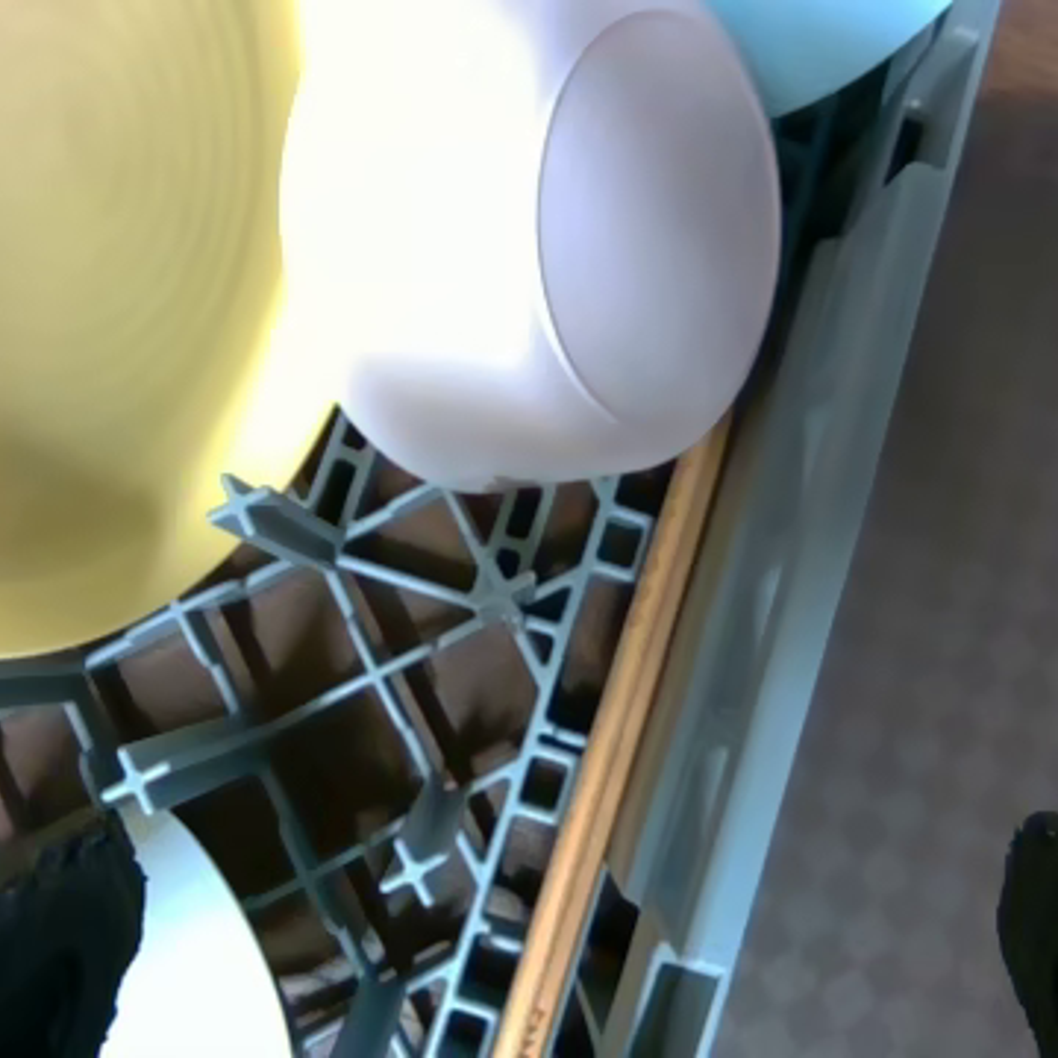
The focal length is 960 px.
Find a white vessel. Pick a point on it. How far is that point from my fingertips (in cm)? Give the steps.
Where the fingertips would meet: at (550, 868), depth: about 9.5 cm
White vessel: at (527, 236), depth: about 16.3 cm
Ahead = object depth - fingertip depth = 16.3 - 9.5 = 6.8 cm
Right of the fingertips: about -0.5 cm
Down from the fingertips: about -8.4 cm
Straight-line distance = sqrt(ahead^2 + right^2 + down^2) = sqrt(6.8^2 + (-0.5)^2 + (-8.4)^2) = 10.8 cm
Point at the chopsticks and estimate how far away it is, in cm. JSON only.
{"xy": [627, 706], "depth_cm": 24.6}
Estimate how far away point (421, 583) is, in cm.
25.4
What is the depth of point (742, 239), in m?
0.20
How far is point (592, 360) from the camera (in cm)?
17.9
